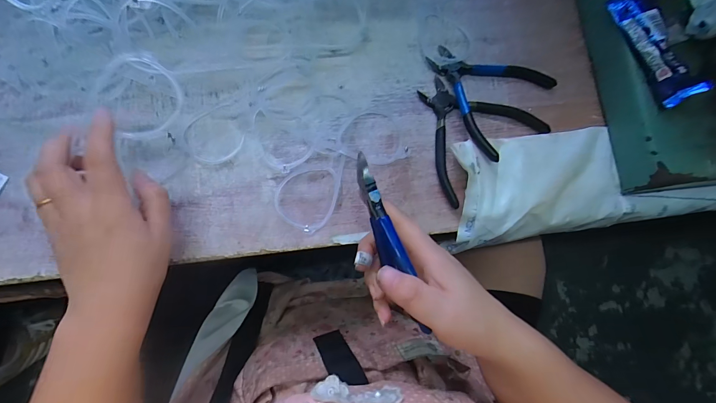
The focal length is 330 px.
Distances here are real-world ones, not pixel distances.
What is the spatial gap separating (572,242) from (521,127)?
2.915ft

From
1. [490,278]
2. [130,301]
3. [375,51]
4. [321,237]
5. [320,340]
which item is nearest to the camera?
[130,301]

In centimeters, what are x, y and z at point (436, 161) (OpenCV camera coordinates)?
(7.4, -3.7, 30.9)

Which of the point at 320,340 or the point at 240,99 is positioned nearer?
the point at 240,99

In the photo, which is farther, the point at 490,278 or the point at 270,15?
the point at 490,278

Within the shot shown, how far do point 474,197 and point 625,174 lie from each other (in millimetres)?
153

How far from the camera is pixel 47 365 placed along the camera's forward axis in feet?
0.734

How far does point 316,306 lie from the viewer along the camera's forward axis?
1.544ft

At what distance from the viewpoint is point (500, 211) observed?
29.8cm

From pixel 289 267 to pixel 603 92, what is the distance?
0.684m

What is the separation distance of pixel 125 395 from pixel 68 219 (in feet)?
0.435

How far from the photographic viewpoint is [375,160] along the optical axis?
0.310 metres

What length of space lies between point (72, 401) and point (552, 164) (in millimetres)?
427

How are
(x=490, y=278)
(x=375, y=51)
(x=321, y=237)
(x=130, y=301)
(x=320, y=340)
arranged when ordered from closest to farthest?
(x=130, y=301) → (x=321, y=237) → (x=375, y=51) → (x=320, y=340) → (x=490, y=278)

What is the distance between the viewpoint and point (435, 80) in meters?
0.324

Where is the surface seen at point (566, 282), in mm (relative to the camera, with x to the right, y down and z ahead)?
(671, 262, 1062)

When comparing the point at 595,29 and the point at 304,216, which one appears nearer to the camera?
the point at 304,216

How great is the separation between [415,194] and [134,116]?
0.883 feet

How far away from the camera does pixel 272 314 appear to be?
44.6cm

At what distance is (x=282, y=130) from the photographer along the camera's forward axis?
1.006 ft

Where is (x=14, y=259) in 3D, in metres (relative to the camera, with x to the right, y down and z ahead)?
(-0.290, 0.049, 0.274)

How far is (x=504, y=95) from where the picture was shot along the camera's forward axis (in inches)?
13.01

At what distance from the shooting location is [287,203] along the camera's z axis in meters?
0.298
